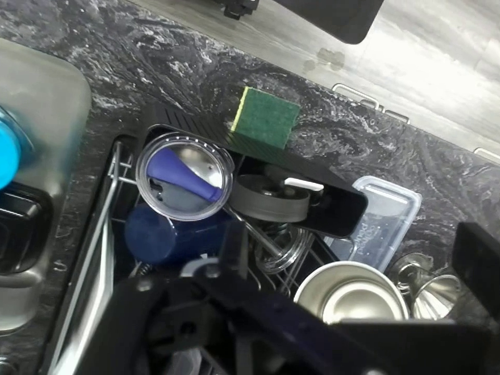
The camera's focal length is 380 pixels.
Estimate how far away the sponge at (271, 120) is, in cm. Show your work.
Physical size ≈ 8.0 cm
Opposite edges: (239, 108), (291, 127)
Size in the image = √((291 - 239)² + (127 - 108)²) = 55 px
Depth = focal length × physical size / size in the image = 380 × 8.0 / 55 = 55.3 cm
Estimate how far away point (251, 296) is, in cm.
9.7
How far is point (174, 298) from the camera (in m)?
0.11
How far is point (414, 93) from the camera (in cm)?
172.7
